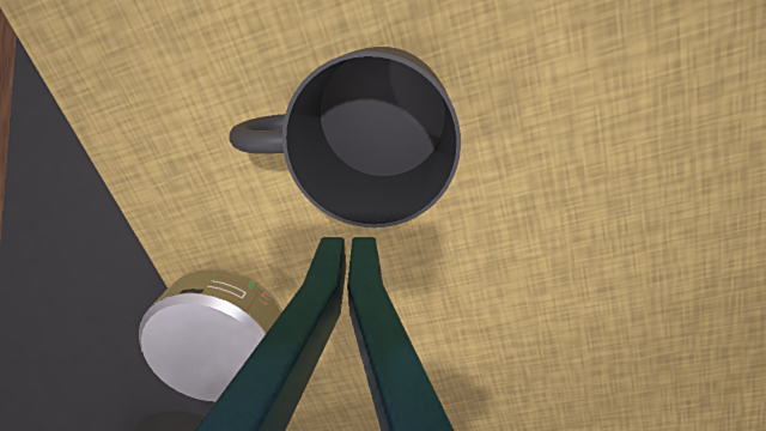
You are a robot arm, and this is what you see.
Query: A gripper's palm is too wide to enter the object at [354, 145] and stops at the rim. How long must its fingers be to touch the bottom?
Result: 2.4 inches
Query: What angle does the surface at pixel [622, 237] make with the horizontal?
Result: 0 deg
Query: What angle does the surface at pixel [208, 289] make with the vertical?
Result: 1 deg
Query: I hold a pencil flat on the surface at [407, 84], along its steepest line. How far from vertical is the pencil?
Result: 90 deg
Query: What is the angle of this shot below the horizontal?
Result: 65 deg
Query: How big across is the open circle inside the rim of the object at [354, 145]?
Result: 2.7 inches
